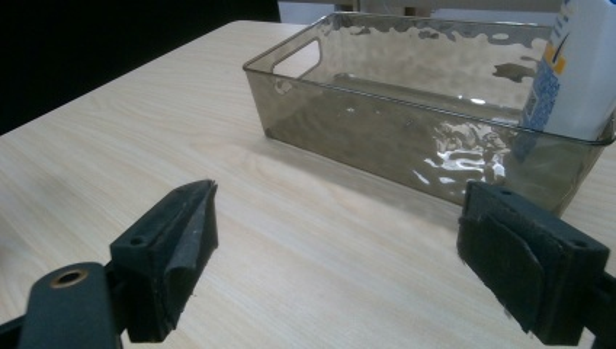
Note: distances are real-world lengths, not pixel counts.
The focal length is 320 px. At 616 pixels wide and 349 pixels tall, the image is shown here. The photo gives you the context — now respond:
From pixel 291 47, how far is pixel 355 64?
3.94 inches

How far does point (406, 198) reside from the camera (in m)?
0.242

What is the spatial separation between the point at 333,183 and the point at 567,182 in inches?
6.04

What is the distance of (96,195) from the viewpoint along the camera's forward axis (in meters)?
0.305

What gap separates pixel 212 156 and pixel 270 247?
13.8cm

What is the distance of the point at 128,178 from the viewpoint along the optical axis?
0.317 m

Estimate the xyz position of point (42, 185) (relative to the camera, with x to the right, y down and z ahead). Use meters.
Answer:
(-0.279, 0.012, 0.330)

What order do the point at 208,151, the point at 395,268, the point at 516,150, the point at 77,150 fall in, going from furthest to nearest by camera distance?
1. the point at 77,150
2. the point at 208,151
3. the point at 395,268
4. the point at 516,150

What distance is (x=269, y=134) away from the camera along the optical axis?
1.059ft

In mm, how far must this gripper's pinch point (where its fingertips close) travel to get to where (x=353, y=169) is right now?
166

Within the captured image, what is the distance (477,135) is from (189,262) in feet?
0.561

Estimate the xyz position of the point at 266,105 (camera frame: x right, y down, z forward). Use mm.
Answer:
(-38, -64, 293)

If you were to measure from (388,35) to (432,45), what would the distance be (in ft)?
0.159

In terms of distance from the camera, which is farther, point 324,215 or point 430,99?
point 430,99

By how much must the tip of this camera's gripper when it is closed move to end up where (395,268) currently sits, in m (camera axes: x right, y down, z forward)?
(0.048, 0.053, 0.089)

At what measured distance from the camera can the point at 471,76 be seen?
311 mm

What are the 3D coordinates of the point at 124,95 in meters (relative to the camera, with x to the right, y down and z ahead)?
(-0.277, -0.119, 0.474)

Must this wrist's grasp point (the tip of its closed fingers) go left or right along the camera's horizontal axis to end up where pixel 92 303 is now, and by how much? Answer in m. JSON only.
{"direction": "left", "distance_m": 0.046}

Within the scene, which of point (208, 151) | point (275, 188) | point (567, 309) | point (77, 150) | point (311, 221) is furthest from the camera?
point (77, 150)

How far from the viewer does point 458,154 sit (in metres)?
0.199

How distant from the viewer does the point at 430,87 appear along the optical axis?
34.4 centimetres

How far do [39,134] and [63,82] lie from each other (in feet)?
1.700

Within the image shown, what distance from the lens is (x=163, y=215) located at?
0.075 meters

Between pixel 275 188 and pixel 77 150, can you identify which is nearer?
pixel 275 188

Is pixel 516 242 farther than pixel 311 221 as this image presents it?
No

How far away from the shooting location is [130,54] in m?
0.947

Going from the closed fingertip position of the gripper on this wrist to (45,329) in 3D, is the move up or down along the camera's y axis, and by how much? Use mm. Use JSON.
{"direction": "down", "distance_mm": 18}
